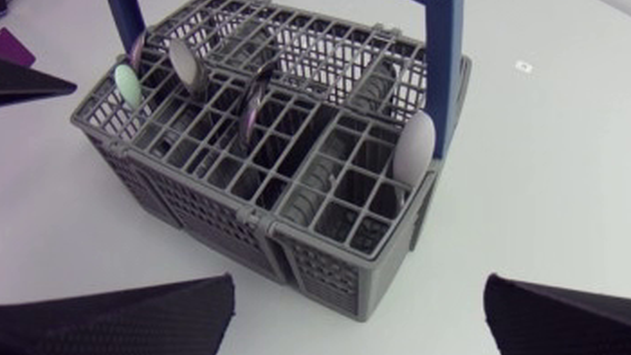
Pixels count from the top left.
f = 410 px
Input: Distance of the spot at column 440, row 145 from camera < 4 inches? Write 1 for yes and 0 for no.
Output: 0
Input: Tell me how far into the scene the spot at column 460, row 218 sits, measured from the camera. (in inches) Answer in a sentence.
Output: Measured from the camera, the spot at column 460, row 218 is 11.9 inches away.
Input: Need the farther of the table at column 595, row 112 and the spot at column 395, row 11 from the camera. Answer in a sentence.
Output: Seen from the camera, of the table at column 595, row 112 and the spot at column 395, row 11 the further one is the spot at column 395, row 11.
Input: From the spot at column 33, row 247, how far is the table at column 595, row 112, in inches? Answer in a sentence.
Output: distance from the spot at column 33, row 247 to the table at column 595, row 112 is roughly 22.8 inches
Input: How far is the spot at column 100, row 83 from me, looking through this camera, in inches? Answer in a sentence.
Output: The camera sees the spot at column 100, row 83 at a depth of 9.6 inches.
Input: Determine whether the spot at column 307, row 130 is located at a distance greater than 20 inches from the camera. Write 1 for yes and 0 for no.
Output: 0
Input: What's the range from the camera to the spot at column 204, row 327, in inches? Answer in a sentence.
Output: From the viewpoint of this photo, the spot at column 204, row 327 is 3.9 inches away.
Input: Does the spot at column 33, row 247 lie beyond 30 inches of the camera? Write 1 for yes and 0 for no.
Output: 0
